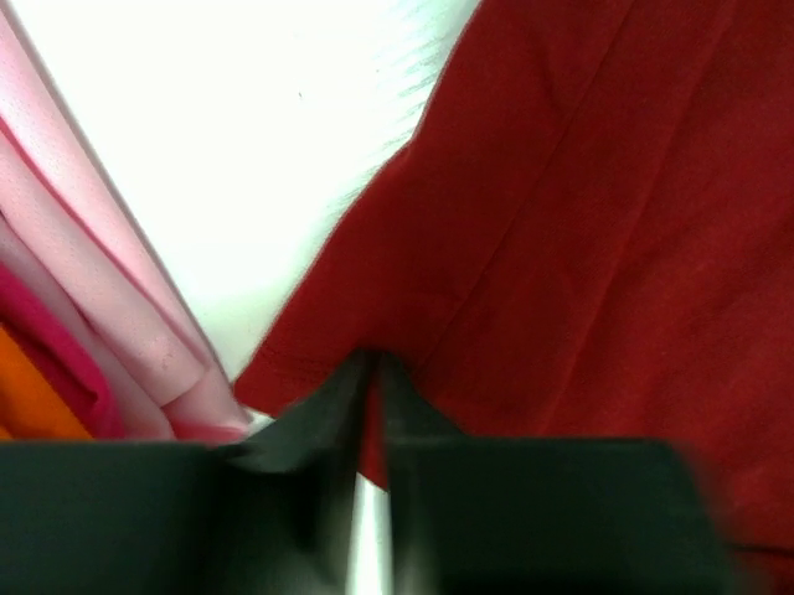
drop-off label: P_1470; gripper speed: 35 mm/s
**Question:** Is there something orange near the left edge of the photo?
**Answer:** Yes, there is.

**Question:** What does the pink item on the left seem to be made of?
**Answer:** Soft fabric

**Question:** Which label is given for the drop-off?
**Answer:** The drop-off label is P_1470.

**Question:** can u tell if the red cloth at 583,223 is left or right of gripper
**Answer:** right

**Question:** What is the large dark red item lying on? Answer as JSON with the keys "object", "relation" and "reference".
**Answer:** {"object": "dark red item", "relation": "on", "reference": "white surface"}

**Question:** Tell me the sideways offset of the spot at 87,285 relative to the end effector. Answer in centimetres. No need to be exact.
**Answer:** 8 to the left

